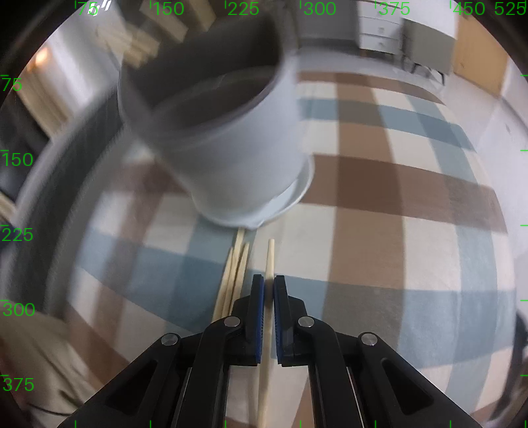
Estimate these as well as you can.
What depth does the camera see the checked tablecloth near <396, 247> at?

The estimated depth of the checked tablecloth near <396, 247> from the camera is 14.1 cm.

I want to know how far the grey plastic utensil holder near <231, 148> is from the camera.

Measured from the camera, the grey plastic utensil holder near <231, 148> is 9.5 cm away.

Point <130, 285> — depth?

The z-distance from the camera to point <130, 285> is 17.2 cm.

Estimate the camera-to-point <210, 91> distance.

The distance between the lens and point <210, 91> is 8.9 cm.

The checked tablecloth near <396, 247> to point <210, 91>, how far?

The 3D distance between the checked tablecloth near <396, 247> and point <210, 91> comes to 16.9 cm.

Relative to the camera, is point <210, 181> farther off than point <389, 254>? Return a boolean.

false

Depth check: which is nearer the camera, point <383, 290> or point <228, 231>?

Of point <383, 290> and point <228, 231>, the lower depth value goes to point <383, 290>.

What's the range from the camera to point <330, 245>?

In this image, the depth of point <330, 245> is roughly 15.4 cm.

